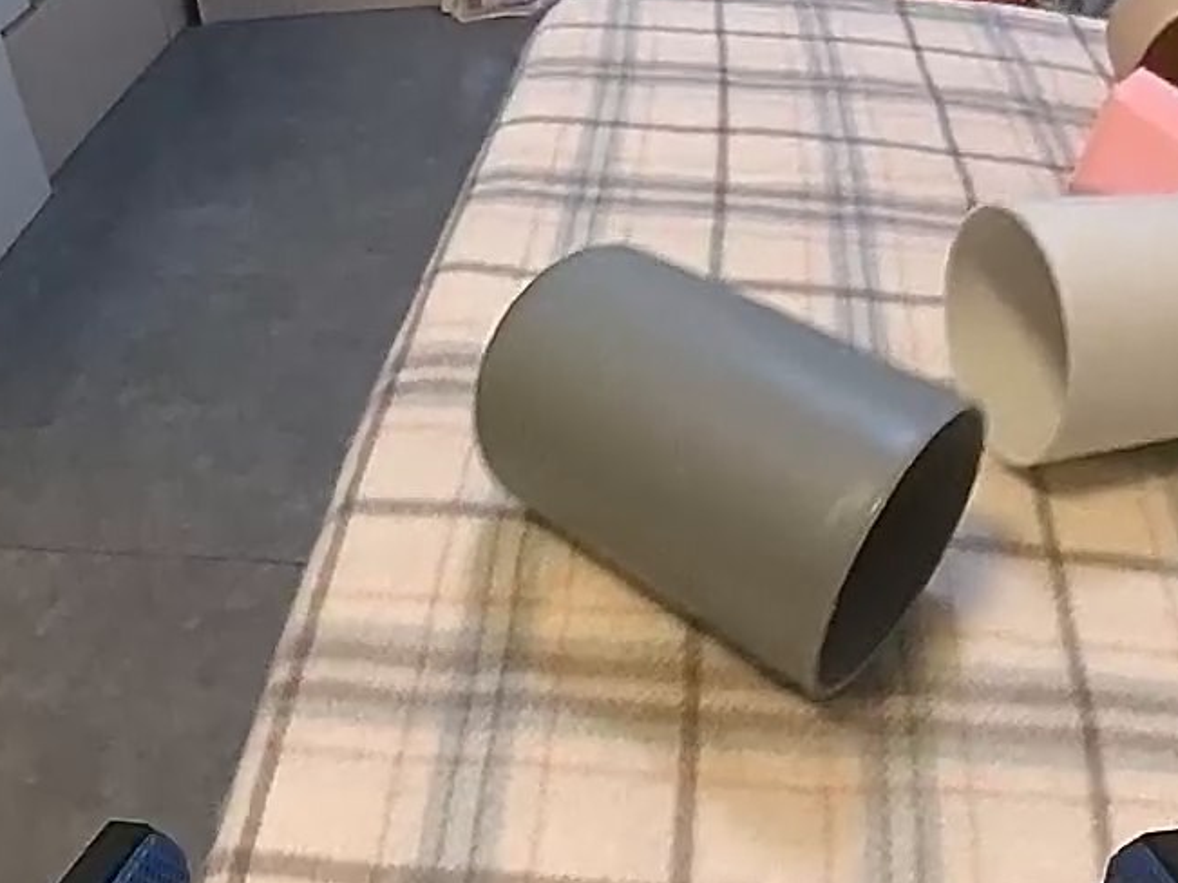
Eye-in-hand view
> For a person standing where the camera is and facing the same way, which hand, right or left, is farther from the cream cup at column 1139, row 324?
left
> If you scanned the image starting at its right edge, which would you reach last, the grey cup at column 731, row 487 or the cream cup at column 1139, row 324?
the grey cup
